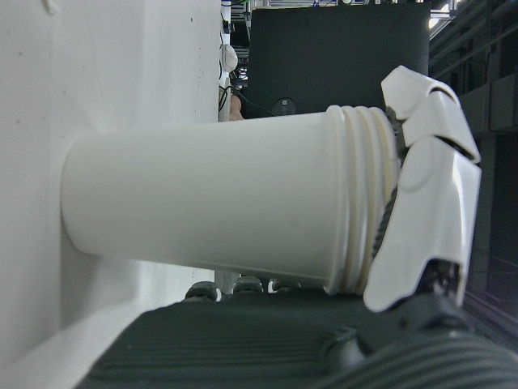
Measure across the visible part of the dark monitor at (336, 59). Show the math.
Real span ≈ 30.8 cm
Opposite edges: (250, 62), (428, 56)
Apparent span = √((428 - 250)² + (62 - 56)²) = 178 px
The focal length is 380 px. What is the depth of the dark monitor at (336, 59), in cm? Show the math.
Depth = focal length × real span / apparent span = 380 × 30.8 / 178 = 65.8 cm
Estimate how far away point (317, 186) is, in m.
0.12
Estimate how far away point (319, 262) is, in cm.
12.0
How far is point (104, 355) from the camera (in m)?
0.08
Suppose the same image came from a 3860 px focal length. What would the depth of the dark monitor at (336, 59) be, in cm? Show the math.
Depth = focal length × real span / apparent span = 3860 × 30.8 / 178 = 667.9 cm
